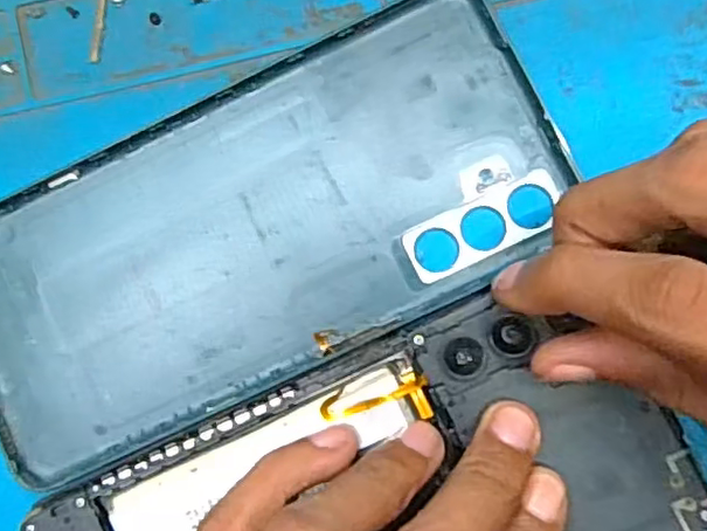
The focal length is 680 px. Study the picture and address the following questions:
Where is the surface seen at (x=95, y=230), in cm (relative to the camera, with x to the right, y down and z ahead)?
(-7.1, -0.9, 17.8)

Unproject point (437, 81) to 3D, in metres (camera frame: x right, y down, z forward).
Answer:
(0.021, -0.048, 0.180)

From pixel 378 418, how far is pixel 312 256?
4.4 centimetres

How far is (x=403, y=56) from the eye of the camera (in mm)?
180

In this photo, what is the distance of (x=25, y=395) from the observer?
175 millimetres

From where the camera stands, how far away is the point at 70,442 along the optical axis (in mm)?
175

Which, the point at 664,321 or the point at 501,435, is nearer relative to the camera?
the point at 664,321

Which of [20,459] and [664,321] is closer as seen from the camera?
[664,321]

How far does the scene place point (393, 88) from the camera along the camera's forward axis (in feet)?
0.589

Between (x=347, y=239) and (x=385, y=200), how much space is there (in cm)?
1.4

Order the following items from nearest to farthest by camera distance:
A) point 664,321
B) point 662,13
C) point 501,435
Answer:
point 664,321 → point 501,435 → point 662,13

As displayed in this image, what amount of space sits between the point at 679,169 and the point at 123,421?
0.465 ft

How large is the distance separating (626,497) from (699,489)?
16 mm

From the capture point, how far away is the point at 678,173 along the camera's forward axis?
0.134m

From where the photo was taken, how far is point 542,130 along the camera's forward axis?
0.180m

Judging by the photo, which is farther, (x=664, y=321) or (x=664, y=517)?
(x=664, y=517)

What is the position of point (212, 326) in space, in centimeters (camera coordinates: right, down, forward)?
(-3.8, 1.6, 17.8)

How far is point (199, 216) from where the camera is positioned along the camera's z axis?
17.8 cm

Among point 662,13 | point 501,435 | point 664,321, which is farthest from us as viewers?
point 662,13

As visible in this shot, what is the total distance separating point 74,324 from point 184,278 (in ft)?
0.107

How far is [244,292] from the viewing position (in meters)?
0.178

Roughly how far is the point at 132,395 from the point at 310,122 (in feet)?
0.285

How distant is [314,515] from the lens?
133 mm
